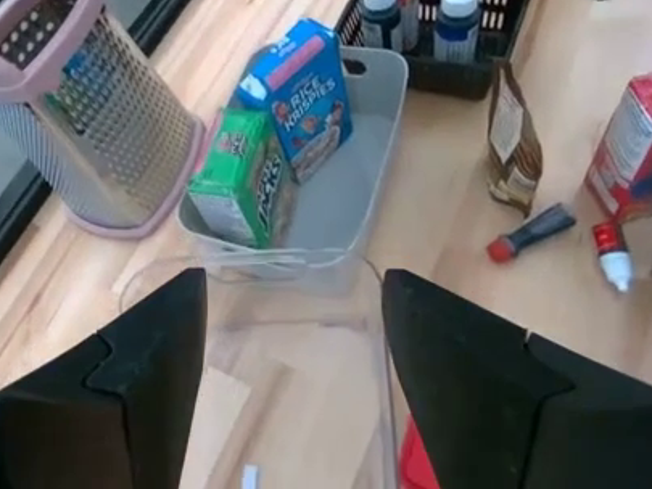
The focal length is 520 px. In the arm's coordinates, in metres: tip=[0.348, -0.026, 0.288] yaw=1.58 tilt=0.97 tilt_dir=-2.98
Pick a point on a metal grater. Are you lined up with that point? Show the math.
Metal grater: pixel (78, 90)
Spot straight below the gripper: (364, 481)
Error right in the image: about -0.172 m
Error up in the image: about 0.246 m
Image right, in the arm's axes = (cos(yaw), sin(yaw)) = (cos(1.58), sin(1.58)) = (-0.009, 1.000)
Image up, in the arm's axes = (-sin(yaw), cos(yaw)) = (-1.000, -0.009)
Move = error right * image right + error up * image up = -0.172 * (-0.009, 1.000) + 0.246 * (-1.000, -0.009) = (-0.244, -0.174) m
New position = tip + move = (0.348, -0.026) + (-0.244, -0.174) = (0.104, -0.200) m
Length of the move = sqrt((-0.244)^2 + (-0.174)^2) = 0.300 m
Lined up (within 0.02 m)? 0.300 >= 0.02, so no
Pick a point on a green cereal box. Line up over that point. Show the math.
Green cereal box: pixel (239, 177)
Spot straight below the gripper: (364, 481)
Error right in the image: about -0.055 m
Error up in the image: about 0.166 m
Image right, in the arm's axes = (cos(yaw), sin(yaw)) = (cos(1.58), sin(1.58)) = (-0.009, 1.000)
Image up, in the arm's axes = (-sin(yaw), cos(yaw)) = (-1.000, -0.009)
Move = error right * image right + error up * image up = -0.055 * (-0.009, 1.000) + 0.166 * (-1.000, -0.009) = (-0.166, -0.056) m
New position = tip + move = (0.348, -0.026) + (-0.166, -0.056) = (0.182, -0.082) m
Length of the move = sqrt((-0.166)^2 + (-0.056)^2) = 0.175 m
Lined up to begin with (within 0.02 m)? 0.175 >= 0.02, so no
